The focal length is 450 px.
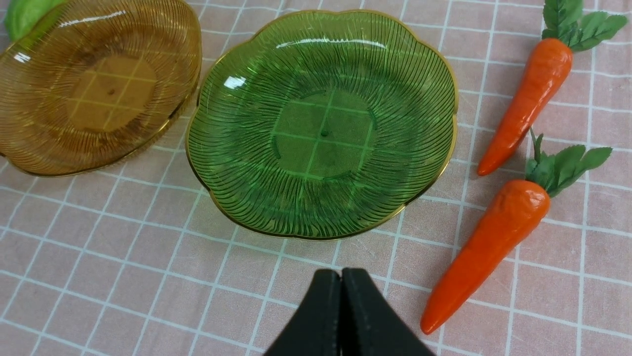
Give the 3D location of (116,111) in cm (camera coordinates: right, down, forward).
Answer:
(-22.7, -8.1, 48.9)

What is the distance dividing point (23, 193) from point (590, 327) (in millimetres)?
535

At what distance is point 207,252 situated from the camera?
16.09 inches

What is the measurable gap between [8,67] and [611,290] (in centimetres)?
63.1

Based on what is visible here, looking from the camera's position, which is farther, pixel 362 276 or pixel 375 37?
pixel 375 37

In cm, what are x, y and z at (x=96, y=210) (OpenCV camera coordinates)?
(-22.7, 2.4, 44.6)

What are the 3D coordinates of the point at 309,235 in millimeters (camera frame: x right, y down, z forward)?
(-14, 42, 375)

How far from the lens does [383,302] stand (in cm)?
9.6

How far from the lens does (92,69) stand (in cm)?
52.0

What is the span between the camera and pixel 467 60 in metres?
0.448

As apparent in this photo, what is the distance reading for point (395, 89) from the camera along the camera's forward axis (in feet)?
1.434

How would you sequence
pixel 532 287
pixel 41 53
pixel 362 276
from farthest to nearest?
pixel 41 53
pixel 532 287
pixel 362 276

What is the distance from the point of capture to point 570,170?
350 mm

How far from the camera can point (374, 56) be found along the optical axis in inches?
17.52

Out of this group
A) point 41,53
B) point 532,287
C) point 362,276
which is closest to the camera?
point 362,276

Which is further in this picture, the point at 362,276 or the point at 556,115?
the point at 556,115

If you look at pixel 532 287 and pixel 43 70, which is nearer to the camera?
pixel 532 287

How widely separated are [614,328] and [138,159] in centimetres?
44.5

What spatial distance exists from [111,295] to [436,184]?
0.309 metres

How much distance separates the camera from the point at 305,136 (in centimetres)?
43.8

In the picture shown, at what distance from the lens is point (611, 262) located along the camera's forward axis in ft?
1.128

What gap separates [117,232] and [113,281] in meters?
0.047

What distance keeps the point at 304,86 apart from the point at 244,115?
68 mm
